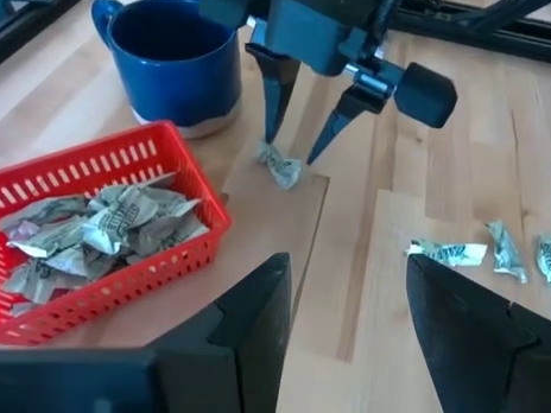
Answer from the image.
Q1. If the dark blue mug were pushed to the right in the image, would it end up nearer the photo's centre?
A1. yes

Q2. Moving sideways at a steady speed, the dark blue mug would exit the picture quickest by heading which way, left or right?
A2. left

Q3. To reach the red basket seen at (141, 153) from the image centre, should the gripper move towards or away from the image's right edge?
A3. away from

